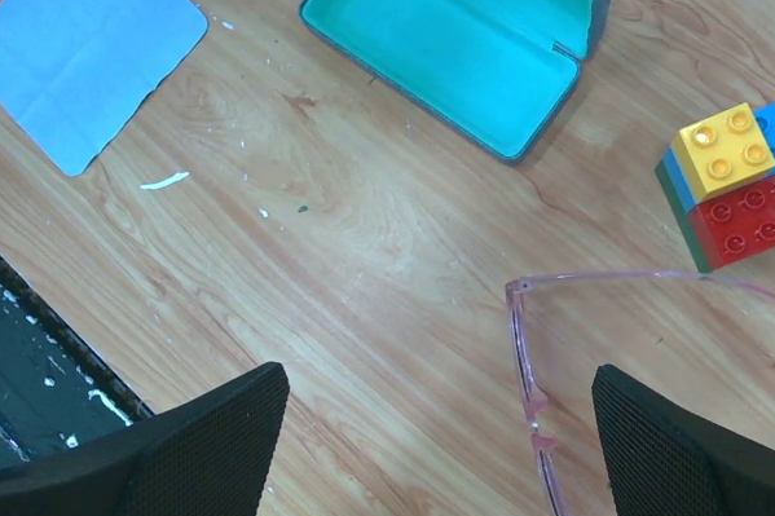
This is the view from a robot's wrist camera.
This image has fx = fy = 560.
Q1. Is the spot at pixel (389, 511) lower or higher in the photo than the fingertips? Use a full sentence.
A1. The spot at pixel (389, 511) is lower in the photo.

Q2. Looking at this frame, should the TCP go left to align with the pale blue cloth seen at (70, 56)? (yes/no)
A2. Yes

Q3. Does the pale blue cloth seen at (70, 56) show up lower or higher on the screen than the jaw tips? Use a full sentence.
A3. In the photo, the pale blue cloth seen at (70, 56) appears higher than the jaw tips.

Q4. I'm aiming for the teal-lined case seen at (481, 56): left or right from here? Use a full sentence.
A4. From the hand's current position, the teal-lined case seen at (481, 56) is to the right.

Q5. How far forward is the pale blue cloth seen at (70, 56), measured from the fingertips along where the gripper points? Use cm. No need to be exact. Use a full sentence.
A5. Looking down the gripper's axis, the fingertips are behind the pale blue cloth seen at (70, 56) by 28 cm.

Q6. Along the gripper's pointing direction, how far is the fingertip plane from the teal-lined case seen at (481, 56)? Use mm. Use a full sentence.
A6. Along where the gripper points, the separation between its tips and the teal-lined case seen at (481, 56) is 236 mm.

